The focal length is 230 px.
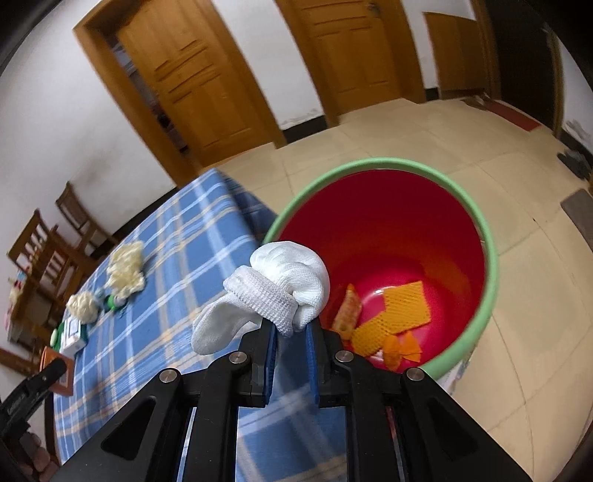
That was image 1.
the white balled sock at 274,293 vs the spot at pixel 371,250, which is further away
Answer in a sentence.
That would be the spot at pixel 371,250.
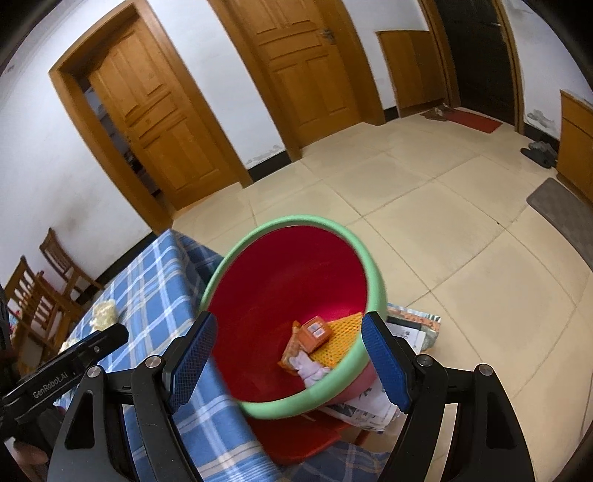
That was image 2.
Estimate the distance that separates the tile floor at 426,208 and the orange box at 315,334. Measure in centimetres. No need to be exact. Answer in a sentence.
It comes to 85 cm.
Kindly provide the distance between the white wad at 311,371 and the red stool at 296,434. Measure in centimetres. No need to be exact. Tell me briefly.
14 cm
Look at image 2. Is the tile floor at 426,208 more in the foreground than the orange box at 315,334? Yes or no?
no
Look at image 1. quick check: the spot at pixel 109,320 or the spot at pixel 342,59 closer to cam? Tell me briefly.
Should be the spot at pixel 109,320.
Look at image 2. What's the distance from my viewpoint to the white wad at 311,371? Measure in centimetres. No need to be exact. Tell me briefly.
Somewhere near 36 cm.
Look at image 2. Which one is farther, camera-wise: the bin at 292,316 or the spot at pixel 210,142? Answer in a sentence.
I think the spot at pixel 210,142.
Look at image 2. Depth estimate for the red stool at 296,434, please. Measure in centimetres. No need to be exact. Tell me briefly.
Roughly 23 cm from the viewpoint.
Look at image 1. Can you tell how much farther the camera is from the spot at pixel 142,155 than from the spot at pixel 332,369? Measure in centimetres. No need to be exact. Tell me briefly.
136 cm.
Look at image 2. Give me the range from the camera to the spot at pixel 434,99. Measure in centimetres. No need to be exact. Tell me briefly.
About 160 cm from the camera.
